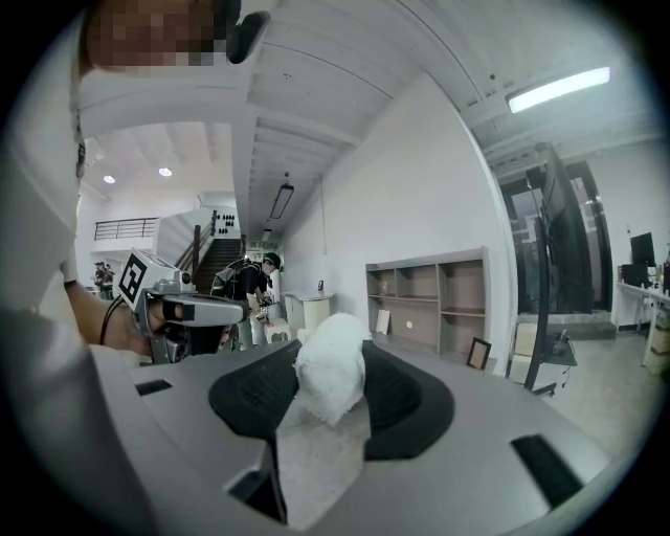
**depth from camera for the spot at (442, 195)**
0.88m.

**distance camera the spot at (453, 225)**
0.83m.

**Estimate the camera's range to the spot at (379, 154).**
1.34m.

